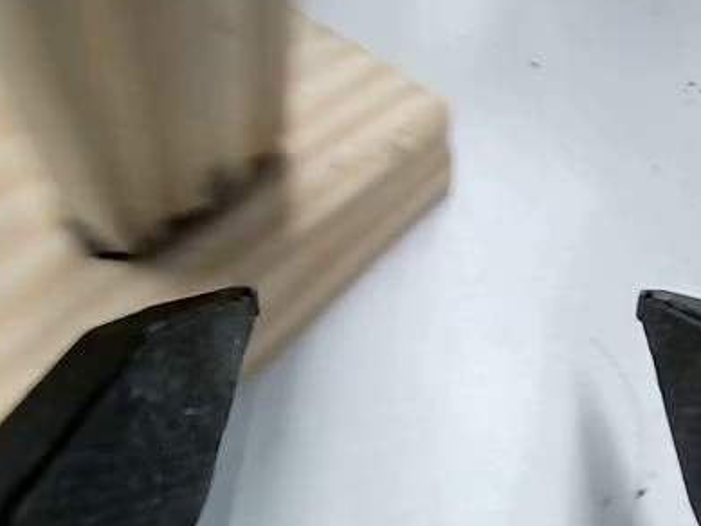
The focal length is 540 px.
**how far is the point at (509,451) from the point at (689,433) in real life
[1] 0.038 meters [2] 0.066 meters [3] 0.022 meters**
1

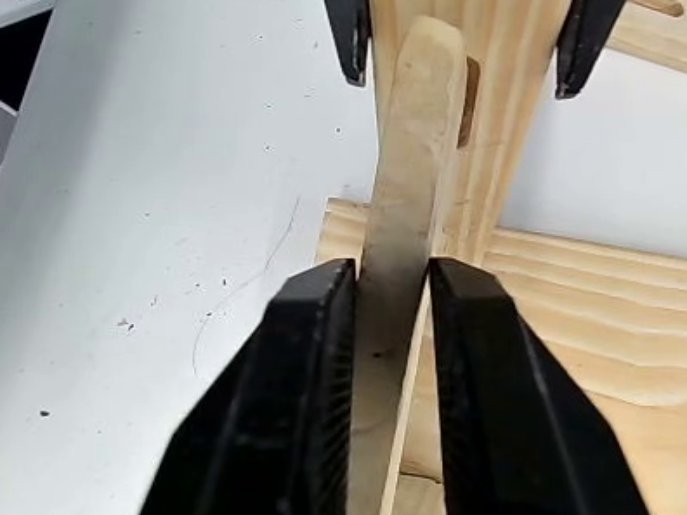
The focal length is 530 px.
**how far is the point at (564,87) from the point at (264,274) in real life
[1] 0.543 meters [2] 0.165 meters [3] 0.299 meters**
2

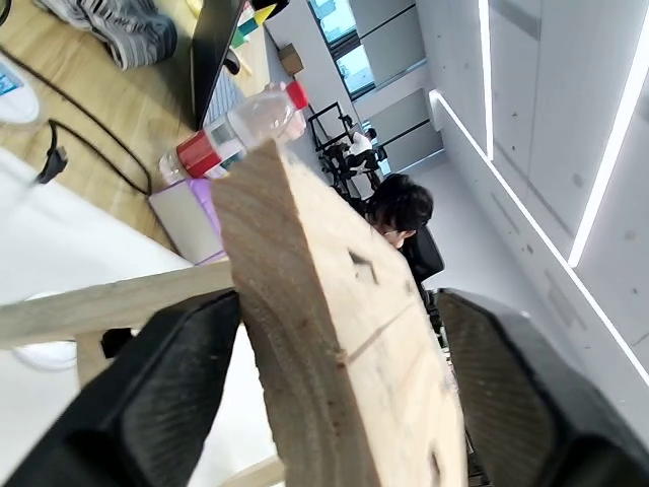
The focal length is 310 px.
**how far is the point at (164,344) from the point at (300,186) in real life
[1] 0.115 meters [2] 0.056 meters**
2

